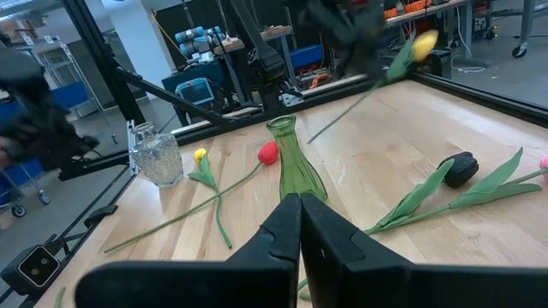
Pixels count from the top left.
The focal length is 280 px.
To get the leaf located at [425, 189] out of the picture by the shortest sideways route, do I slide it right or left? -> Right.
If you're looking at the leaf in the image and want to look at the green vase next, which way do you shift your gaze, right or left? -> Left.
